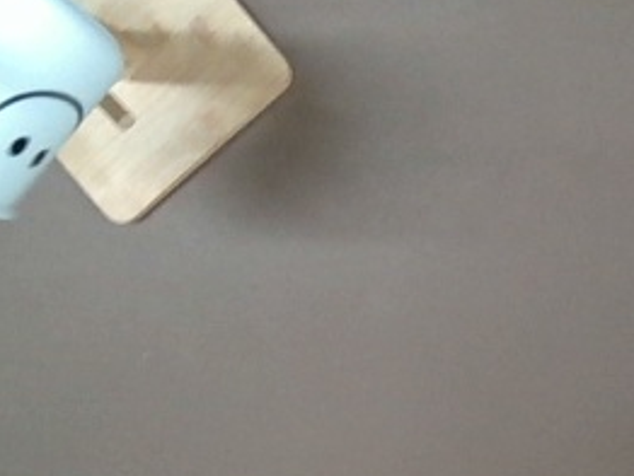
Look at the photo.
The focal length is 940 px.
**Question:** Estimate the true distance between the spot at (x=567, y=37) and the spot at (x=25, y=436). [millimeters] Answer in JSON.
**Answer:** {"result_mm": 463}

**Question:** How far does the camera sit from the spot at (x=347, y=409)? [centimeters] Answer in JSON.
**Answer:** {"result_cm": 64.5}

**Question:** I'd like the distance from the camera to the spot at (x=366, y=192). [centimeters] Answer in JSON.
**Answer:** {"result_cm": 63.8}

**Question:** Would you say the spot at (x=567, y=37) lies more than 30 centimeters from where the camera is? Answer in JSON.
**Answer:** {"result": true}

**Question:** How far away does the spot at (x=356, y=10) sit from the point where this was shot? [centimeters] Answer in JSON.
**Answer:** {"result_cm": 63.6}

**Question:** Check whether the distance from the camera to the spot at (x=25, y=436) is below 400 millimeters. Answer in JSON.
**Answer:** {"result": false}

